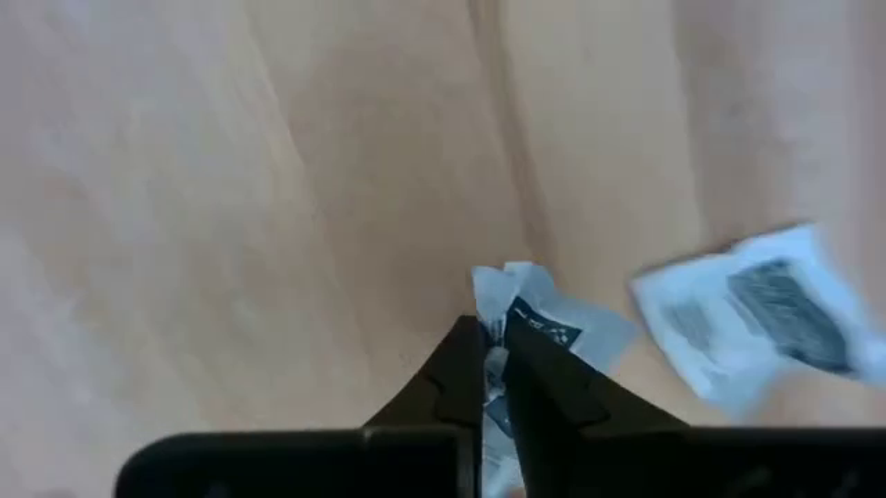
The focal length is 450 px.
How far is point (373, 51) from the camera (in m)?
0.099
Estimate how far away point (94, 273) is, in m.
0.103
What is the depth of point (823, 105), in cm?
11.4
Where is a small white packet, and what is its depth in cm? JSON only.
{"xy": [752, 310], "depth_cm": 11.9}
